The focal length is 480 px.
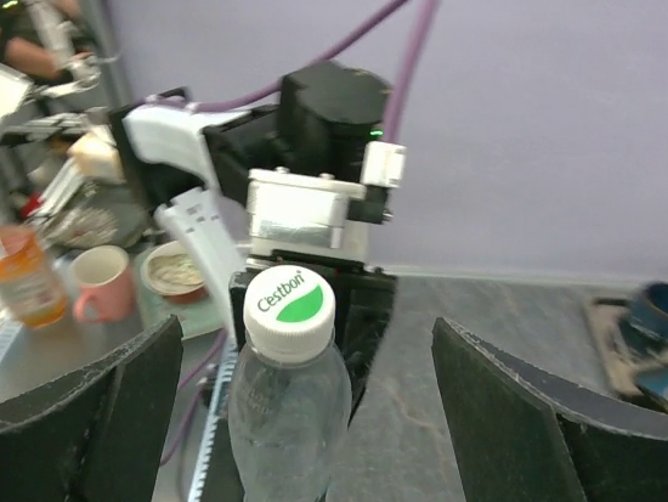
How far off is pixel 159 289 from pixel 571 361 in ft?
2.094

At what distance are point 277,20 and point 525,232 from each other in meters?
0.546

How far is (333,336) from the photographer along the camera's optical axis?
17.3 cm

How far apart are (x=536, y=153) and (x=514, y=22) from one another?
8.17 inches

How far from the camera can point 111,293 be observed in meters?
0.695

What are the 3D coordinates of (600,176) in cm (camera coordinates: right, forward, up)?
(42.3, 77.0, 11.7)

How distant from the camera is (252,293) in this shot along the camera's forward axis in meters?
0.160

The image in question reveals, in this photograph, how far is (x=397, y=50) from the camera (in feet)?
2.129

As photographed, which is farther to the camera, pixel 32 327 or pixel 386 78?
pixel 32 327

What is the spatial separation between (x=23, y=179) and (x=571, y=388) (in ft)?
6.315

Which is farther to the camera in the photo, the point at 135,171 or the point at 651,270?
the point at 651,270

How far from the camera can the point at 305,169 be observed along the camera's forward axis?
0.286 meters

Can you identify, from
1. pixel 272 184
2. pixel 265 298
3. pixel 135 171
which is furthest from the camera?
pixel 135 171

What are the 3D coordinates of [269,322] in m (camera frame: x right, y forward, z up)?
(-0.021, 0.153, -0.023)

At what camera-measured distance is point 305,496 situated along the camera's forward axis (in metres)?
0.207

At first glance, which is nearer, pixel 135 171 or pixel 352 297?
pixel 352 297

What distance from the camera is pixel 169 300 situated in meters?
0.739

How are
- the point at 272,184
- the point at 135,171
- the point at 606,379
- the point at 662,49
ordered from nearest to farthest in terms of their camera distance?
the point at 272,184
the point at 135,171
the point at 662,49
the point at 606,379

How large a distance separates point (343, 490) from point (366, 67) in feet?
1.837

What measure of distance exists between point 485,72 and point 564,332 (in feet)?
1.390

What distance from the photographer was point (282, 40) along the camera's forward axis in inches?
25.26

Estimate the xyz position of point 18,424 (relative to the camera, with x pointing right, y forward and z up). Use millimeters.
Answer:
(-49, 70, -27)

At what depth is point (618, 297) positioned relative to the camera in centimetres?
82.6
